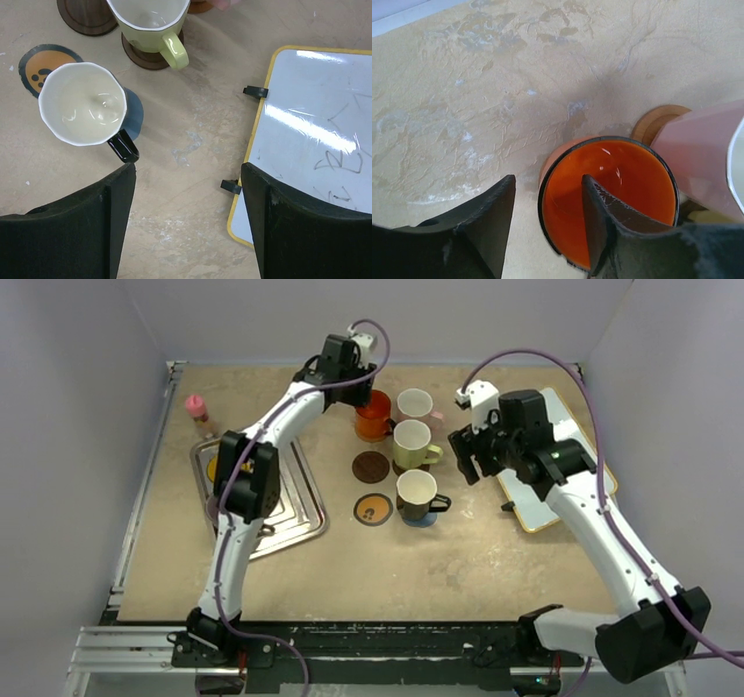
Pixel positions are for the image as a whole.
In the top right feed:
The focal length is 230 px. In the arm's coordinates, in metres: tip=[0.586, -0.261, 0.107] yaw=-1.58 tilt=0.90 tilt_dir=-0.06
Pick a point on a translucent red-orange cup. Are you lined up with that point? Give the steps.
Translucent red-orange cup: pixel (622, 192)
Where the gripper would land if it went straight down: (546, 172)
Gap right in the image: about 0.068 m
Gap up in the image: about -0.016 m
Image right, in the arm's axes = (cos(yaw), sin(yaw)) = (cos(-1.58), sin(-1.58)) = (-0.009, -1.000)
Image up, in the arm's axes = (-sin(yaw), cos(yaw)) = (1.000, -0.009)
Move = gap right * image right + gap up * image up = 0.068 * (-0.009, -1.000) + (-0.016) * (1.000, -0.009) = (-0.017, -0.068) m
Target = tip + move = (0.586, -0.261) + (-0.017, -0.068) = (0.569, -0.329) m
Distance to move = sqrt((-0.017)^2 + (-0.068)^2) = 0.070 m
Lined up (within 0.02 m)? 0.070 >= 0.02, so no
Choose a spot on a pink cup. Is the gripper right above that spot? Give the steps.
Pink cup: pixel (703, 157)
Where the gripper would land if it went straight down: (546, 172)
Gap right in the image: about 0.095 m
Gap up in the image: about 0.015 m
Image right, in the arm's axes = (cos(yaw), sin(yaw)) = (cos(-1.58), sin(-1.58)) = (-0.009, -1.000)
Image up, in the arm's axes = (-sin(yaw), cos(yaw)) = (1.000, -0.009)
Move = gap right * image right + gap up * image up = 0.095 * (-0.009, -1.000) + 0.015 * (1.000, -0.009) = (0.014, -0.095) m
Target = tip + move = (0.586, -0.261) + (0.014, -0.095) = (0.600, -0.356) m
Distance to move = sqrt(0.014^2 + (-0.095)^2) = 0.096 m
Lined up (within 0.02 m)? 0.096 >= 0.02, so no
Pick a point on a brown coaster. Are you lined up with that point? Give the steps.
Brown coaster: pixel (657, 119)
Where the gripper would land if it went straight down: (546, 172)
Gap right in the image: about 0.114 m
Gap up in the image: about 0.053 m
Image right, in the arm's axes = (cos(yaw), sin(yaw)) = (cos(-1.58), sin(-1.58)) = (-0.009, -1.000)
Image up, in the arm's axes = (-sin(yaw), cos(yaw)) = (1.000, -0.009)
Move = gap right * image right + gap up * image up = 0.114 * (-0.009, -1.000) + 0.053 * (1.000, -0.009) = (0.052, -0.114) m
Target = tip + move = (0.586, -0.261) + (0.052, -0.114) = (0.638, -0.375) m
Distance to move = sqrt(0.052^2 + (-0.114)^2) = 0.125 m
Lined up (within 0.02 m)? 0.125 >= 0.02, so no
